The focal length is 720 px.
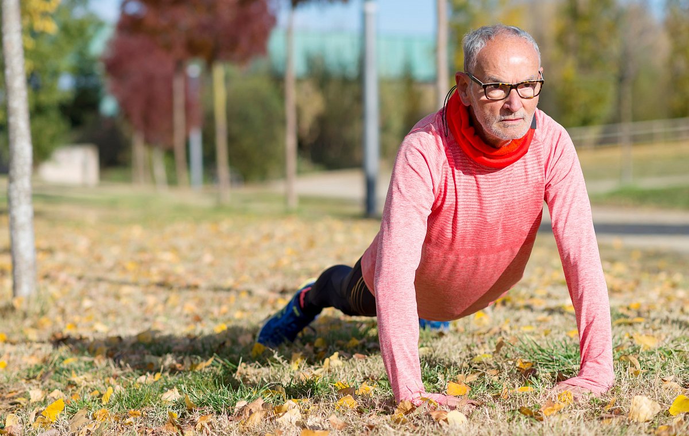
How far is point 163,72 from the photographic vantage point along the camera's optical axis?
26.9 meters

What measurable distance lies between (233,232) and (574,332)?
280 inches

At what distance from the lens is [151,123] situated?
2702 centimetres

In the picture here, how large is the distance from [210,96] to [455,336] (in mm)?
31705

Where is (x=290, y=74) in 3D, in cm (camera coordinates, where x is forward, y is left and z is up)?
(1485, 112, 296)

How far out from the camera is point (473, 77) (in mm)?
2465

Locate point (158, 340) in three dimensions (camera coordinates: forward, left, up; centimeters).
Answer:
(449, 116, -76)

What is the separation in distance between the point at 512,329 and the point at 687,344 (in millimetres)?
1014

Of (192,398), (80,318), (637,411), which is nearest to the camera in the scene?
(637,411)

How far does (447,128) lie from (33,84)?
25853mm

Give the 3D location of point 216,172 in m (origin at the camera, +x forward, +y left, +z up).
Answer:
(34.22, 6.09, 2.18)

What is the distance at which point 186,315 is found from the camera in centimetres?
532

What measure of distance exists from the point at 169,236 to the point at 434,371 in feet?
24.8

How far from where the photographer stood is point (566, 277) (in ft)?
8.96

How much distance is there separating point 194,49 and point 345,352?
1449 cm

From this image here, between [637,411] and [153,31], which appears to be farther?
[153,31]

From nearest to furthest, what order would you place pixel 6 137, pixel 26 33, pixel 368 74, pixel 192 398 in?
pixel 192 398, pixel 26 33, pixel 368 74, pixel 6 137

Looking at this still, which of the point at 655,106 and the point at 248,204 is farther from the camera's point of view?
the point at 655,106

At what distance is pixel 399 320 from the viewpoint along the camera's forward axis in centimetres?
245

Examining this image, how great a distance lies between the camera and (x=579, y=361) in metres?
3.20

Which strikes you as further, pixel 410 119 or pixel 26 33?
pixel 410 119

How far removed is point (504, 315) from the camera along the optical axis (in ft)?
15.3

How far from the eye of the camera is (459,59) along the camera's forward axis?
2441cm
